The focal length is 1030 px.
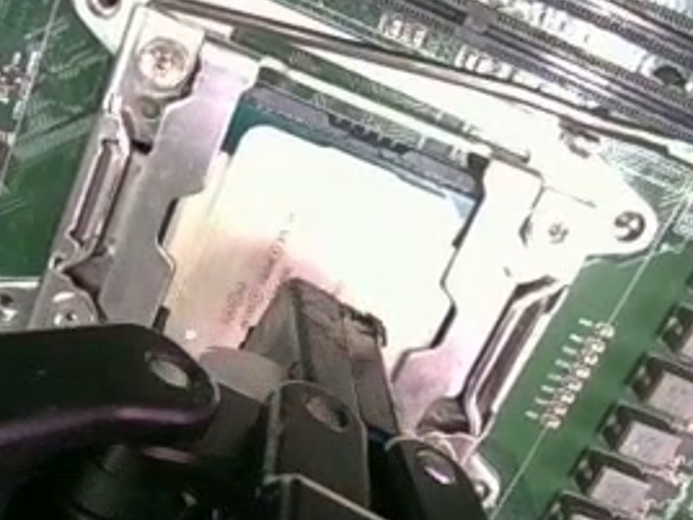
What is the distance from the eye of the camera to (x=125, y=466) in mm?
102

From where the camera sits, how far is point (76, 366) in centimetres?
10.1

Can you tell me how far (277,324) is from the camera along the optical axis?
15.2 centimetres

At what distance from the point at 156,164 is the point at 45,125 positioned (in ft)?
0.070

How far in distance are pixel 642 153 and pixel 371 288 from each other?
5.0cm

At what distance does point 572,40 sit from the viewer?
172mm

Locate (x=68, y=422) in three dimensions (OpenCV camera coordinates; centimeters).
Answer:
(-2.6, 1.5, 9.3)

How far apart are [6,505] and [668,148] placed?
12.8cm

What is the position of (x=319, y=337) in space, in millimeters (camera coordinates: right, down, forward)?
(-4, 11, 145)

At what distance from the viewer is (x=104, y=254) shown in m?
0.176

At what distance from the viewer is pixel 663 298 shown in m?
0.188

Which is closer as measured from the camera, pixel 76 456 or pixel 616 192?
pixel 76 456

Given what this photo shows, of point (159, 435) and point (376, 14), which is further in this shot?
point (376, 14)

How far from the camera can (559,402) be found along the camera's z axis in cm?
19.3

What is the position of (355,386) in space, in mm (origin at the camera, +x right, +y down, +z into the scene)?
(1, 17, 136)

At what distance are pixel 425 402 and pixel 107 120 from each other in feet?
0.242

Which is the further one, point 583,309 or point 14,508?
point 583,309

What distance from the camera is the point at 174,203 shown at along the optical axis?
171 millimetres

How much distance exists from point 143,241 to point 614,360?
3.45 inches

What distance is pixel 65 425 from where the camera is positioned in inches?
3.66
